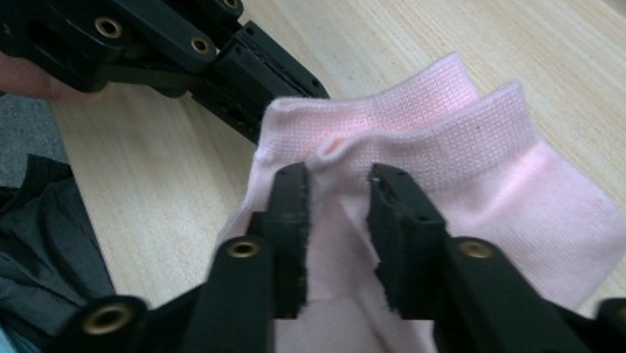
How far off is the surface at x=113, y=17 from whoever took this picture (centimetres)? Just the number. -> 8.1
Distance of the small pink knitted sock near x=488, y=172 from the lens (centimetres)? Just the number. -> 9.3
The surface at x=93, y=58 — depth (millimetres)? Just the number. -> 79
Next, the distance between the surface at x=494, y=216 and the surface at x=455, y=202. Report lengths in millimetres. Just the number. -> 10
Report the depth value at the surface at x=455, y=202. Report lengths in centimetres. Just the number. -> 9.7
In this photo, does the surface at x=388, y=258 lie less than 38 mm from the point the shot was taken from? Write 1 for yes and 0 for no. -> 0
